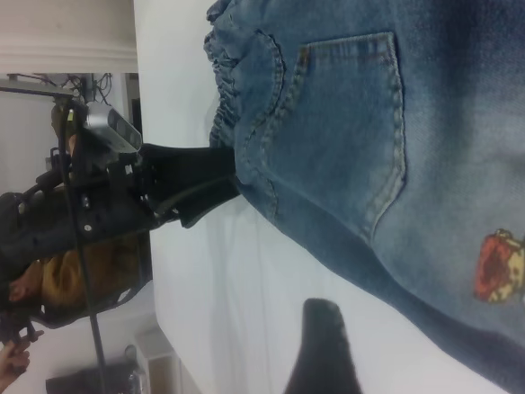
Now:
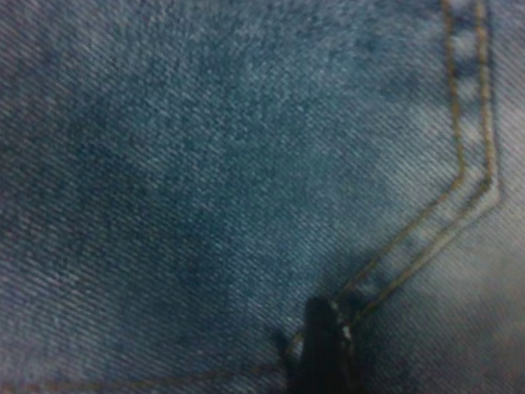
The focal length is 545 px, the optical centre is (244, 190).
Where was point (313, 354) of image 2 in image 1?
on the gripper
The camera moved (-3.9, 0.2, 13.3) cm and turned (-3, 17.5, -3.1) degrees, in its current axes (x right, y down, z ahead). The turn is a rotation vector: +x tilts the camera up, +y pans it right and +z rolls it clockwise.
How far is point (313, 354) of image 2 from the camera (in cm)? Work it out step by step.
In image 1: it moves with the camera, so can't triangulate
Depth ≈ 9.9 cm
